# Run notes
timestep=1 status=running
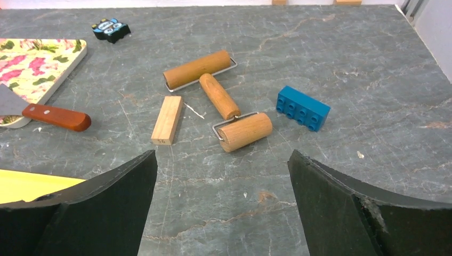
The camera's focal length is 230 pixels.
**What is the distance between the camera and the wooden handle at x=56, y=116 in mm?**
303

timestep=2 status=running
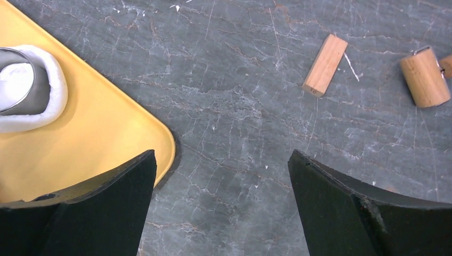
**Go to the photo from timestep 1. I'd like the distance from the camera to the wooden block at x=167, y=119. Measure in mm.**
305

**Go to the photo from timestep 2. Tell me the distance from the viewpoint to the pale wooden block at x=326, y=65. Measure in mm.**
266

